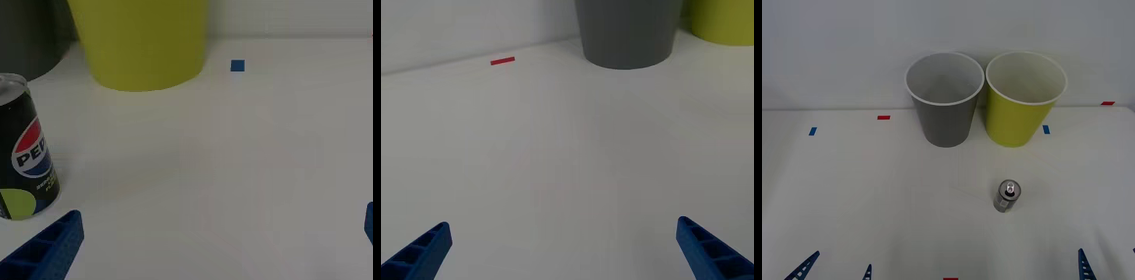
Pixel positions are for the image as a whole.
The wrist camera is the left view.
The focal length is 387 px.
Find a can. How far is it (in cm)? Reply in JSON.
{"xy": [20, 151], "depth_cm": 27.3}
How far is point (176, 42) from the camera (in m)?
0.461
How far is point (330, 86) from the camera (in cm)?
48.9
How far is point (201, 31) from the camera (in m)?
0.496
